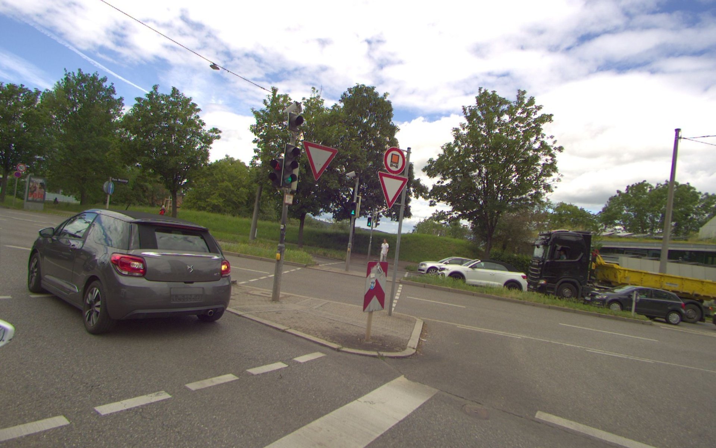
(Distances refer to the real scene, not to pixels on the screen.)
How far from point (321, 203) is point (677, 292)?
2132cm

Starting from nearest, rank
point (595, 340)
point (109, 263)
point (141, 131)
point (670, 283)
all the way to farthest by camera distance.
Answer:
point (109, 263) < point (595, 340) < point (670, 283) < point (141, 131)

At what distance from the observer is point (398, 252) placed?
31.8 m

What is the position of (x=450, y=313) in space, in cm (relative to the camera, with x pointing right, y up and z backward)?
(262, -220, -1067)

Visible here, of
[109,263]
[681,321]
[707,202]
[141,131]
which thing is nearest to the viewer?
[109,263]

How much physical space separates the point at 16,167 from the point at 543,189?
3726cm

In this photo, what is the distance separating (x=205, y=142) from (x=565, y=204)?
63781 mm

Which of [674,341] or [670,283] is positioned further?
[670,283]

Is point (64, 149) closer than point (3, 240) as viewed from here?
No

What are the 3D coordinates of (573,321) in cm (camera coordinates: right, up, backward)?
(740, -290, -1275)

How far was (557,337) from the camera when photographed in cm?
961

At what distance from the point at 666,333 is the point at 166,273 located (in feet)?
54.2

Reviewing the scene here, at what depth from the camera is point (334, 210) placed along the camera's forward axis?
3331 cm

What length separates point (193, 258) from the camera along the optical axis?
14.9 feet

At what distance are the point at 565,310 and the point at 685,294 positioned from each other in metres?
10.4

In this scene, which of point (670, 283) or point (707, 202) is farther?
point (707, 202)

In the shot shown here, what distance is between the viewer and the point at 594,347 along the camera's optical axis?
9129 millimetres

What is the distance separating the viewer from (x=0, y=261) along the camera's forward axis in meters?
8.44

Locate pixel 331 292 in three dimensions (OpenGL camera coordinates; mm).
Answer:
(-826, -1674, -10871)

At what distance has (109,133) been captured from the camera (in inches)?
1477

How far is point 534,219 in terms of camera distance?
30.8 meters

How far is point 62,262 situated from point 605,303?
63.1 ft

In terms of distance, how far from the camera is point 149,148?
24.3 metres
